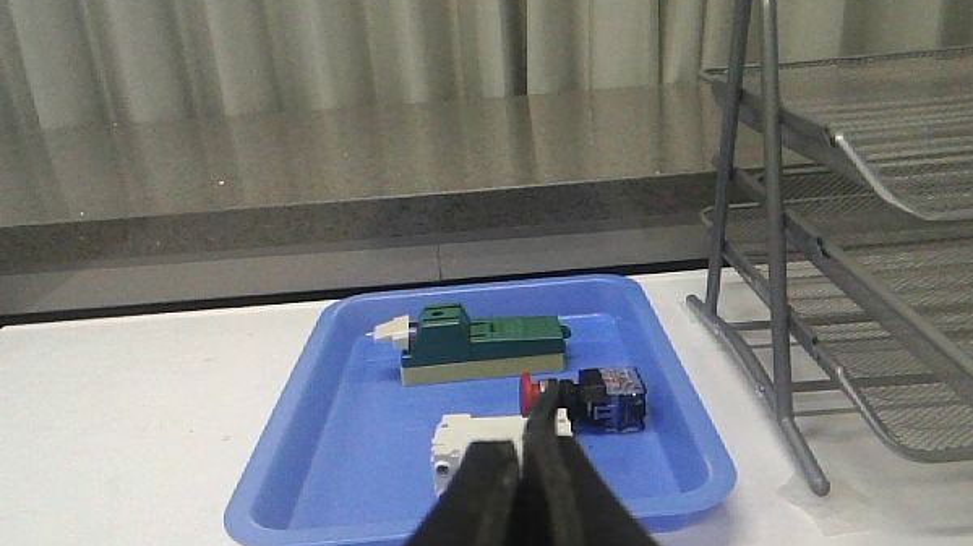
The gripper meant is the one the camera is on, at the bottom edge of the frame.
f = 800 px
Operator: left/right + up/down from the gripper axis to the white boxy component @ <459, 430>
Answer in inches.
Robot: 1.1 in to the left / 5.7 in down
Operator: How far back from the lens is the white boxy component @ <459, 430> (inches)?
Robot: about 17.4 in
